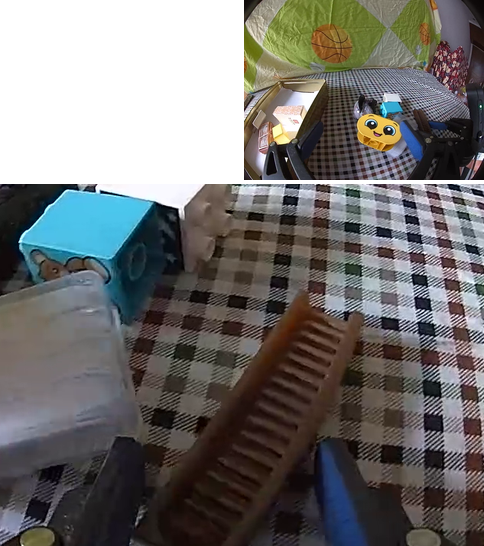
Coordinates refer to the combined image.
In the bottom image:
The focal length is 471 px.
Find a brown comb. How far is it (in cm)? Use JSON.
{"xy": [260, 429], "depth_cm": 12.0}
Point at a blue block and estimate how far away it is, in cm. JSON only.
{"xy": [91, 239], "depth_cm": 14.2}
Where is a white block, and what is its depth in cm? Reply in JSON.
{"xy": [168, 186], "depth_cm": 16.0}
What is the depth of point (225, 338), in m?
0.155
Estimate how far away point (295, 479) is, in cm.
12.4
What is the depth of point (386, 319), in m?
0.158
